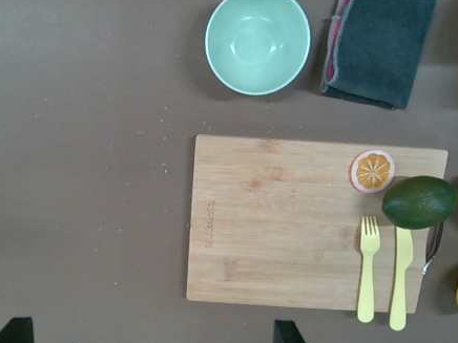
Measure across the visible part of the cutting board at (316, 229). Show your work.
Physical size ≈ 23.9 cm
Edges: (312, 308), (321, 141)
Apparent size = √((321 - 312)² + (308 - 141)²) = 167 px
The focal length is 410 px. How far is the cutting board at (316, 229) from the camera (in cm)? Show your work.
Distance from the camera = focal length · physical size / apparent size = 410 · 23.9 / 167 = 58.7 cm
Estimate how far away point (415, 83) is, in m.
0.520
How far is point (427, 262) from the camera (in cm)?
56.7
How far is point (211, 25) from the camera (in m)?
0.468
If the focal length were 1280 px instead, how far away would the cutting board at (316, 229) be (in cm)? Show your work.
Distance from the camera = focal length · physical size / apparent size = 1280 · 23.9 / 167 = 183.2 cm
